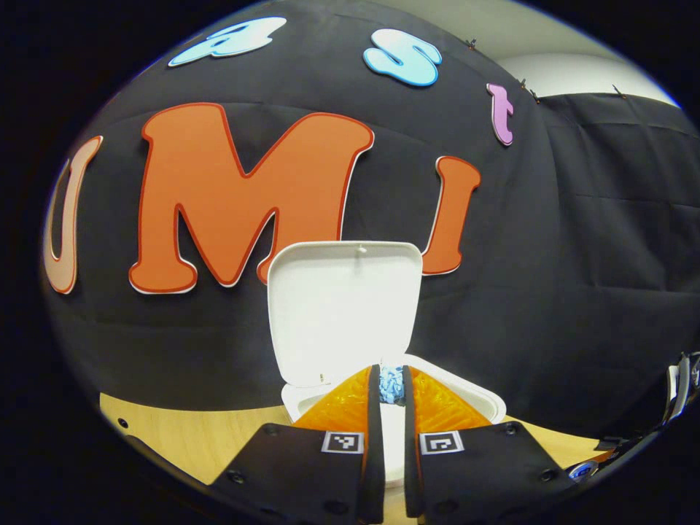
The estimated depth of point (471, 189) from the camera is 20.5 cm.
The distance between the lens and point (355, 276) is 9.2 cm.
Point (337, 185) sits 13.3 cm from the camera.
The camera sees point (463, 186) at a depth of 19.7 cm.
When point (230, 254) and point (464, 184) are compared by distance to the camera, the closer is point (230, 254).
